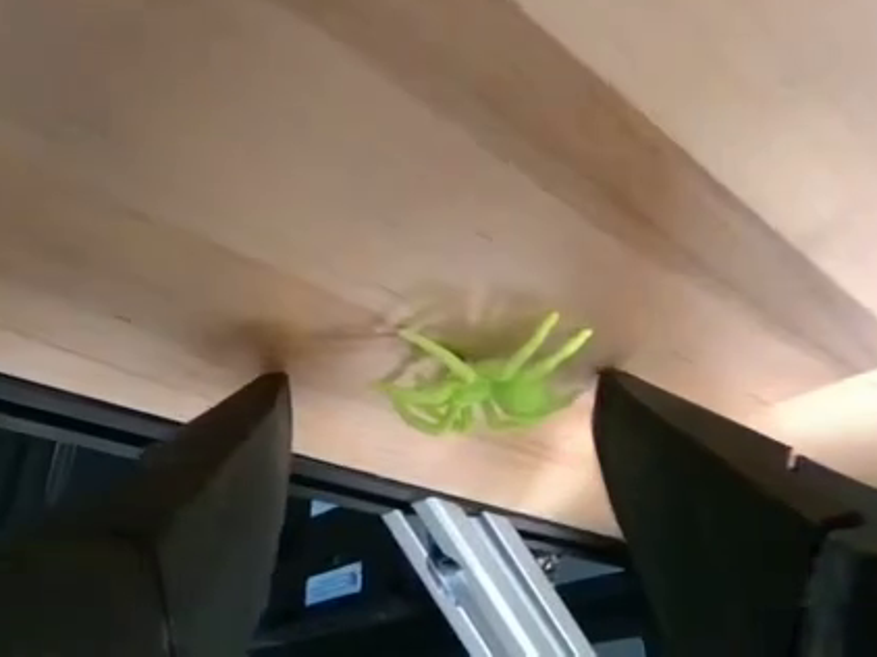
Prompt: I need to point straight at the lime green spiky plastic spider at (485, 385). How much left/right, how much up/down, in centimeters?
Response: Right by 0.4 cm / up by 0.4 cm

